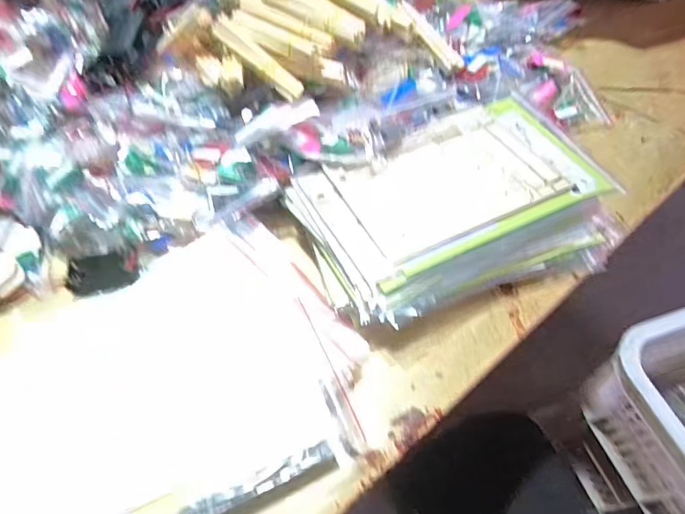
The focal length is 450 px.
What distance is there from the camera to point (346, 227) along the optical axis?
0.365 metres

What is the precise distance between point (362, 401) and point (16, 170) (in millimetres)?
366

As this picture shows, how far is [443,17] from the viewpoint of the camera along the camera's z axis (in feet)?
1.697

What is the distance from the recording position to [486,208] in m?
0.367

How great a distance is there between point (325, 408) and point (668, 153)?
447 mm

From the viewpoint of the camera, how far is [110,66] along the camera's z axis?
0.440 metres

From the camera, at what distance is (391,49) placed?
48.8 cm

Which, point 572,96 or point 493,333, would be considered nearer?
point 493,333

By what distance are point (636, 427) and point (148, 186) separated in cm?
54.4

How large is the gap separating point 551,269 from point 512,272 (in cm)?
4.1

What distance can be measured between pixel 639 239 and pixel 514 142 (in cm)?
141.8

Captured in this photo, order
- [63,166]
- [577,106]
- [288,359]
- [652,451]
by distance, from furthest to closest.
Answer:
[577,106] > [652,451] > [63,166] > [288,359]

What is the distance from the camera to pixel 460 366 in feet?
1.133

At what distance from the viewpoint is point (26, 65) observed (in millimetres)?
427

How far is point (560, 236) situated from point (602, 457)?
314mm

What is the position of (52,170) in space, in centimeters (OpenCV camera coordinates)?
(-25.1, -7.5, 39.1)

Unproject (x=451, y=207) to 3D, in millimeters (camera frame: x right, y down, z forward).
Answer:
(90, -41, 371)

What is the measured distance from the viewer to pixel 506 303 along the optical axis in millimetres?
374

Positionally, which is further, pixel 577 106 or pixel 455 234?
pixel 577 106

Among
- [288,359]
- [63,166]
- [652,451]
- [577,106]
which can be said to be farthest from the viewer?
[577,106]

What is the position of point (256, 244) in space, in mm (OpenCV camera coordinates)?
(-75, -11, 394)

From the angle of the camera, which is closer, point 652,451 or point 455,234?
point 455,234

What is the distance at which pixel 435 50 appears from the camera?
0.479 meters
